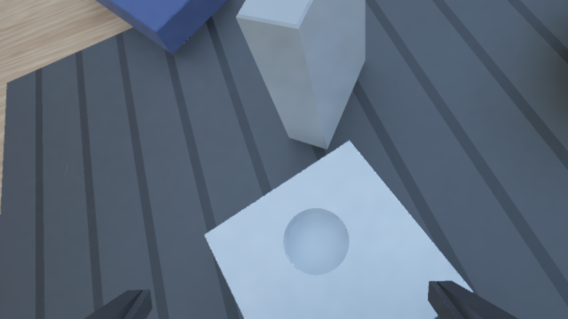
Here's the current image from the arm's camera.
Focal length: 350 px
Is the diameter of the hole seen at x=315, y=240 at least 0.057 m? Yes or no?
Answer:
No.
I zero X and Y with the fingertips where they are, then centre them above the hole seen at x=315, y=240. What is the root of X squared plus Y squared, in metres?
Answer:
Approximately 0.024 m.
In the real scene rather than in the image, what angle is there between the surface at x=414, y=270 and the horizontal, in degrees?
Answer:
Approximately 0°.
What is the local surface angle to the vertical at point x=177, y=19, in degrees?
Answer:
Approximately 1°.
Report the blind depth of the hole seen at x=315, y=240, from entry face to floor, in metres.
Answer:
Approximately 0.008 m.
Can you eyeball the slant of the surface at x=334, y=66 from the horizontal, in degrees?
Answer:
Approximately 90°.
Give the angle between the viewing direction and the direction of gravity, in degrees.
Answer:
Approximately 26°.
